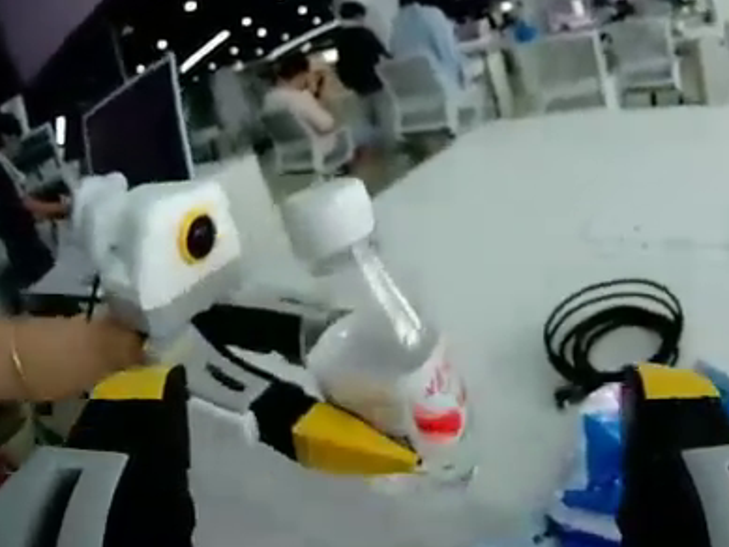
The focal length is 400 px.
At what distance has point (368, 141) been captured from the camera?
9.972 ft

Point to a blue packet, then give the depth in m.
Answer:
(600,476), 0.170 m

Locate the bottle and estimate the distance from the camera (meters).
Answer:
(385, 347), 0.140 meters

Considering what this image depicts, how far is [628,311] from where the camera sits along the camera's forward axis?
11.10 inches

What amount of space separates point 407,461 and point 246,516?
7.82 inches

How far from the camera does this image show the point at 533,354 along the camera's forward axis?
0.310 meters

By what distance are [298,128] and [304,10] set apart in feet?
9.584

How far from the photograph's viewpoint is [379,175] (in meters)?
3.219

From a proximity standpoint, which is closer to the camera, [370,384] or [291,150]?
[370,384]

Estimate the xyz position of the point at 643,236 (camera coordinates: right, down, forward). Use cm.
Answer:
(31.0, -2.7, 36.6)

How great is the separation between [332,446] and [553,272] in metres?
0.329

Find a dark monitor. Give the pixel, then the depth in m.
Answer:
(141, 130), 0.585 m

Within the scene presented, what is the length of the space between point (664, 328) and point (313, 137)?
2.518 metres

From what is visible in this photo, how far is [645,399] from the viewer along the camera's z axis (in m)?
0.077

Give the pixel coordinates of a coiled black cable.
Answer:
(609,317)

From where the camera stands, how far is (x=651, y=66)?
1916mm

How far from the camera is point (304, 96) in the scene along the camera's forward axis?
2.382 m

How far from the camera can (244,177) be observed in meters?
1.929

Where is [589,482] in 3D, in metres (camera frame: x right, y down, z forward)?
(0.117, 0.123, 0.173)

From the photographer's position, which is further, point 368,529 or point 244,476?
point 244,476

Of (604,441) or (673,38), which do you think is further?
(673,38)
